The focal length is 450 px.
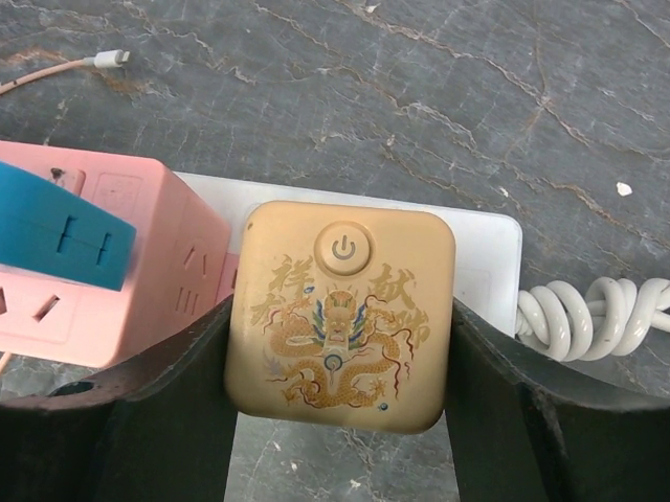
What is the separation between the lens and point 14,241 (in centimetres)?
8.7

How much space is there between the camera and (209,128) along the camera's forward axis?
0.232m

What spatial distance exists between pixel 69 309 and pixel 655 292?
207 millimetres

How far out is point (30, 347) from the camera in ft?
0.390

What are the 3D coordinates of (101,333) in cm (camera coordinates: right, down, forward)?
(-6.0, 2.1, 11.8)

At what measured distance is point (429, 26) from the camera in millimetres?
236

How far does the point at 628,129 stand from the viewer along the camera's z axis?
0.699 feet

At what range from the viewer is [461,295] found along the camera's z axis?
0.557 ft

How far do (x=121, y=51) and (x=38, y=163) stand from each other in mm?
147

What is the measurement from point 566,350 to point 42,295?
0.177 metres

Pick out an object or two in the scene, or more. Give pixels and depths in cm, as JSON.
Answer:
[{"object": "white strip", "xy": [486, 246], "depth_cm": 17.4}, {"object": "gold dragon plug", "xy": [339, 314], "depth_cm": 11.1}]

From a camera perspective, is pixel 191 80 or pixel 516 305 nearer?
pixel 516 305

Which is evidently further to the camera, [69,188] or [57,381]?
[57,381]

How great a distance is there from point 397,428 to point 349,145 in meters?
0.149

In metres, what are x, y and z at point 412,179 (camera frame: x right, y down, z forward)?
(0.038, -0.034, 0.216)

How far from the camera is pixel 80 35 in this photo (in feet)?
0.833

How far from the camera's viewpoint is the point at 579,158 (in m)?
0.211
